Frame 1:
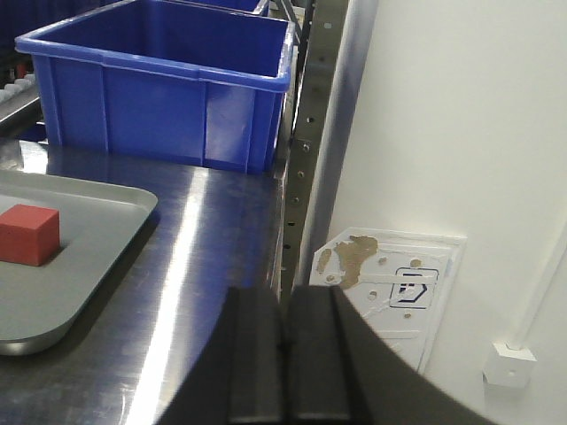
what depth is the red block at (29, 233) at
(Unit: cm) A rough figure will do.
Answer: 34 centimeters
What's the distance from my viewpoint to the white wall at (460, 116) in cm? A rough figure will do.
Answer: 80 centimeters
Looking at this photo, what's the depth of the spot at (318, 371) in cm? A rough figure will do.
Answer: 8 centimeters
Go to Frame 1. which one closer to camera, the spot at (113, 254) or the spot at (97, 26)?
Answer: the spot at (113, 254)
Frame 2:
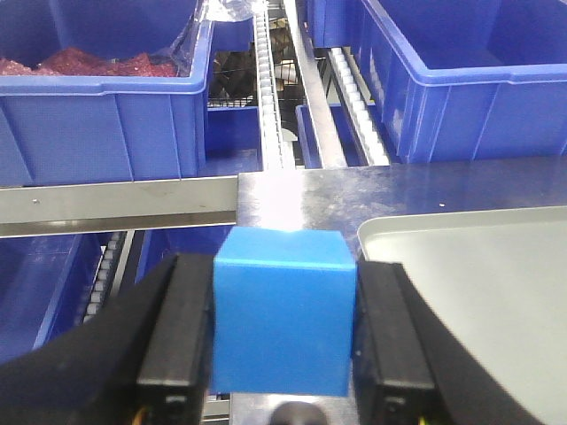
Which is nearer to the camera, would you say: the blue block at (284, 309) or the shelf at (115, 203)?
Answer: the blue block
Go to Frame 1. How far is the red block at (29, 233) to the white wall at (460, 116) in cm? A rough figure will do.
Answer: 71 centimeters
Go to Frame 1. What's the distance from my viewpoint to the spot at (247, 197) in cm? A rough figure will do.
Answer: 54 centimeters
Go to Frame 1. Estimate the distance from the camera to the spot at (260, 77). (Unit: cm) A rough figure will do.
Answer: 55 centimeters
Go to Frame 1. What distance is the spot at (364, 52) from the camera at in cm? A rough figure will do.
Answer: 77 centimeters
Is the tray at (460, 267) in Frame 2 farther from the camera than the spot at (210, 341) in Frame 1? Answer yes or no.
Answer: yes
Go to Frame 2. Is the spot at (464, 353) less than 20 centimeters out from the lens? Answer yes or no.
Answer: yes
